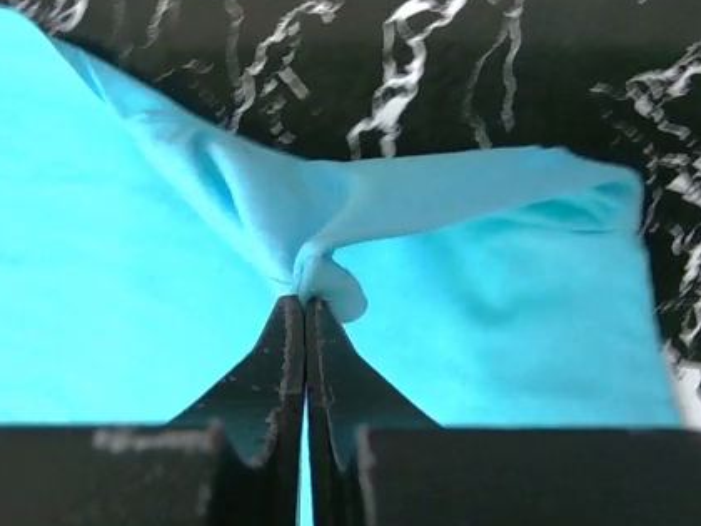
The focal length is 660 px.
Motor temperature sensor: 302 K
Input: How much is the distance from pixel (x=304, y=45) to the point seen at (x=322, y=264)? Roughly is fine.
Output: The vector from pixel (x=304, y=45) to the point seen at (x=322, y=264) has a length of 7 in.
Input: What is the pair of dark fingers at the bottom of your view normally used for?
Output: They are used for gripping and holding objects.
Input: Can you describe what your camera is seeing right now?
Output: My dark gripper fingers are pinching a fold of turquoise fabric that lies on a black surface with white veins.
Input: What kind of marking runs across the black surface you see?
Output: White, marble-like veins
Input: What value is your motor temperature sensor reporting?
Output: 302 K
